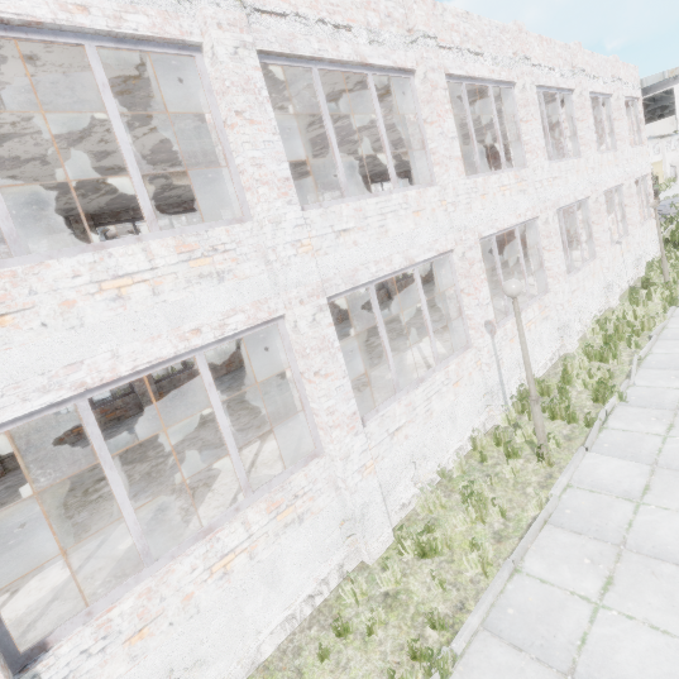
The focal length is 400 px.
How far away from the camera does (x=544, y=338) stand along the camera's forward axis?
11.2 meters

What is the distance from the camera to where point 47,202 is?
10446mm

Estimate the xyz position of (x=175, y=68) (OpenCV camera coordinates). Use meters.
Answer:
(-2.43, -4.00, 5.82)

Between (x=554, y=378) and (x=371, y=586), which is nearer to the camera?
(x=371, y=586)

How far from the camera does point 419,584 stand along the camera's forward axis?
580 cm

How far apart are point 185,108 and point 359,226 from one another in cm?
398

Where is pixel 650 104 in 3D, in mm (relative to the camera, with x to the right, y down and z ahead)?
(18939, -14357, 24313)

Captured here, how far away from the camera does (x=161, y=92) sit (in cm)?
641

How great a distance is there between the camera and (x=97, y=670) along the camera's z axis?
13.5 feet

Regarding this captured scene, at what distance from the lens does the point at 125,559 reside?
6.16 metres

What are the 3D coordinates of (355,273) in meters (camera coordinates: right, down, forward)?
(0.26, -1.07, 6.50)

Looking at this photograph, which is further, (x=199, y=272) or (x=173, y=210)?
(x=173, y=210)

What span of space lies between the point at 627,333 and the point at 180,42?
43.6ft

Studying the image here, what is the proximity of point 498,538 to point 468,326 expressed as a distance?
4.24 metres

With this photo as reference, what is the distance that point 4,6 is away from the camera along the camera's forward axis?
360 cm

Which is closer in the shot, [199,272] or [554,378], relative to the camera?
[199,272]

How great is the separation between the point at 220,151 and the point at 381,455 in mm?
5256

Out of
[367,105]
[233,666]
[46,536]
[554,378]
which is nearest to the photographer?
[233,666]

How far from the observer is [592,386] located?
888 centimetres

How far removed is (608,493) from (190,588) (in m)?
6.18

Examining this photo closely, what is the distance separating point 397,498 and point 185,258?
5225 millimetres

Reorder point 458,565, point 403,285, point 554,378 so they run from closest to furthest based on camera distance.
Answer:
point 458,565 → point 554,378 → point 403,285

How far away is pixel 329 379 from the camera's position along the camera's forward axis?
5.85 metres
